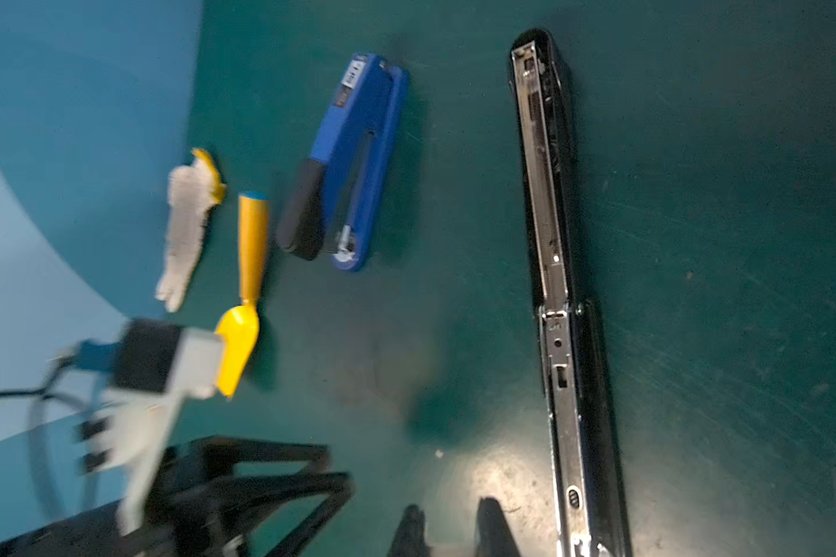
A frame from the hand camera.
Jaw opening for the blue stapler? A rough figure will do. about 0.05 metres
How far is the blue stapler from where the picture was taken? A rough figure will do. about 0.28 metres
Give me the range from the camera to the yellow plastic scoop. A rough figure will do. about 0.41 metres
